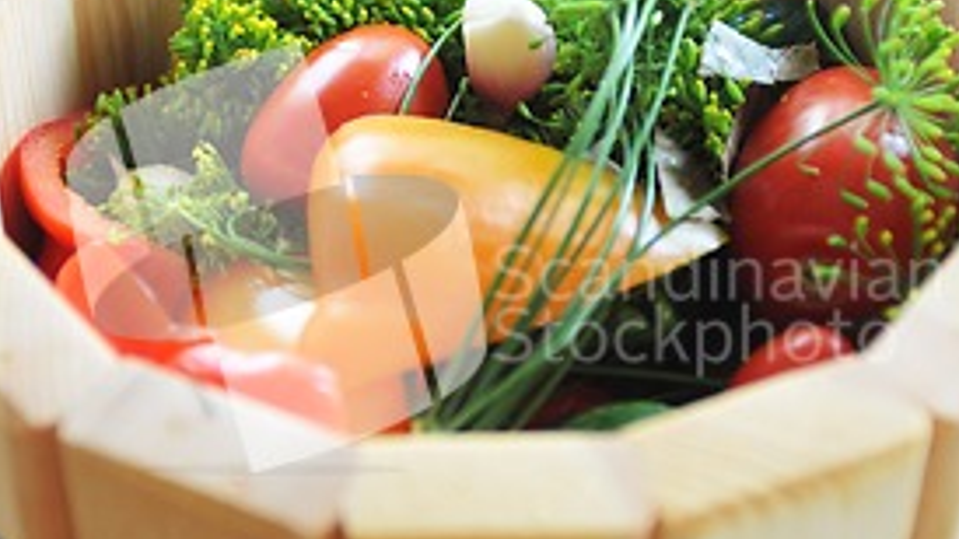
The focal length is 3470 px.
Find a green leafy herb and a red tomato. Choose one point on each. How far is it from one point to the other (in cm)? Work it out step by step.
Green leafy herb: at (915, 103), depth ≈ 81.2 cm
Red tomato: at (831, 204), depth ≈ 82.4 cm
Difference across the image ≈ 3.0 cm
Depth difference = 82.4 − 81.2 = 1.2 cm
Total distance = √(difference across the image² + depth difference²) = √(3.0² + 1.2²) = 3.2 cm
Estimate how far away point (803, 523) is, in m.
0.720
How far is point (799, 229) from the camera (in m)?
0.827
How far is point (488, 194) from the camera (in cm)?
80.7
